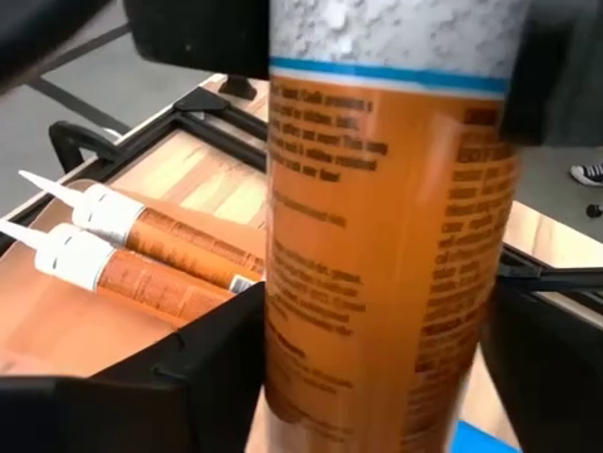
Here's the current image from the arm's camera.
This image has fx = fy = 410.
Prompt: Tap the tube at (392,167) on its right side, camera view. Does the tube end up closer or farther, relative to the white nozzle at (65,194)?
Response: closer

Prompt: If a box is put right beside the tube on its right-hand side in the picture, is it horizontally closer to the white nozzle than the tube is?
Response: no

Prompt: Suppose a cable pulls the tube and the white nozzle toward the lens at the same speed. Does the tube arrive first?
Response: yes

